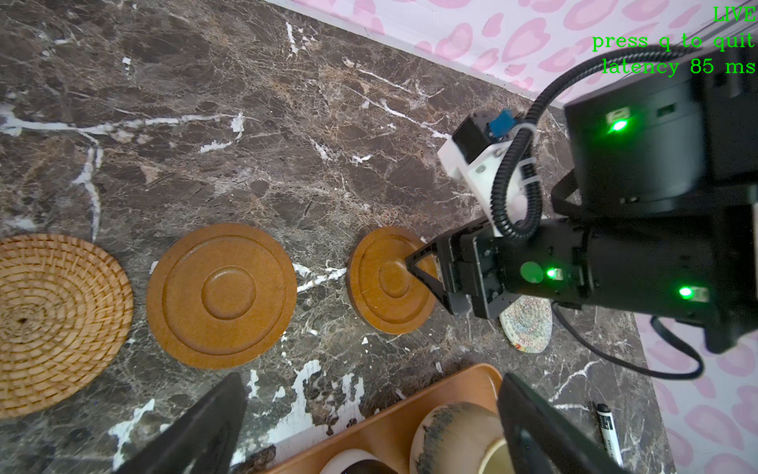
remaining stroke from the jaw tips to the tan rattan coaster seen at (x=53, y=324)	0.073 m.
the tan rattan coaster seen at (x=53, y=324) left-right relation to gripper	Left.
